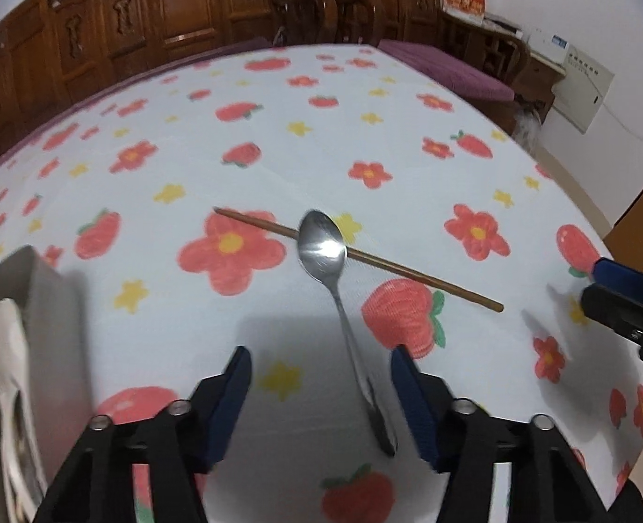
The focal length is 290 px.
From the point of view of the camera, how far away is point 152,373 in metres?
0.132

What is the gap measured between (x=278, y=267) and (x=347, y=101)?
0.248 m

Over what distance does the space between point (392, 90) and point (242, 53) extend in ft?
2.480

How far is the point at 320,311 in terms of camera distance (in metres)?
0.159

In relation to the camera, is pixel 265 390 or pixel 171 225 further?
pixel 171 225

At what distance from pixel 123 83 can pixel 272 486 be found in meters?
1.203

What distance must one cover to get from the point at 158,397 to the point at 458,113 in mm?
441

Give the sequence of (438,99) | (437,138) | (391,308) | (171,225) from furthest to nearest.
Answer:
(438,99) → (437,138) → (171,225) → (391,308)

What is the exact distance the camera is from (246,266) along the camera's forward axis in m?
0.174

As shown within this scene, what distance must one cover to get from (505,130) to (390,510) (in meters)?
1.279

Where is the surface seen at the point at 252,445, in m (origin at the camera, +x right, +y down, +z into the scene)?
(-0.034, 0.089, 0.116)

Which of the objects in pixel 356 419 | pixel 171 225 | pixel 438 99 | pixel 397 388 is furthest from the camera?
pixel 438 99

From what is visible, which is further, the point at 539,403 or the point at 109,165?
the point at 109,165

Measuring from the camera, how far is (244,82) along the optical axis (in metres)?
0.346

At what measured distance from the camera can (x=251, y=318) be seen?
6.08 inches

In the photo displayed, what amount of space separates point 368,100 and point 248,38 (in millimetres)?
923

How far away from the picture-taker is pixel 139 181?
21.9cm

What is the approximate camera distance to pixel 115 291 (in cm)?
15.8

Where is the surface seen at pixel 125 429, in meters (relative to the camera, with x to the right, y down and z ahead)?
(-0.061, 0.050, 0.062)

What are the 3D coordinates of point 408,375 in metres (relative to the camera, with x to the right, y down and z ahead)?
(0.032, 0.041, 0.095)

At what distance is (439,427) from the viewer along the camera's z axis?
67mm

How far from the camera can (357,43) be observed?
63.2 cm

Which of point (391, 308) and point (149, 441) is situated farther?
point (391, 308)
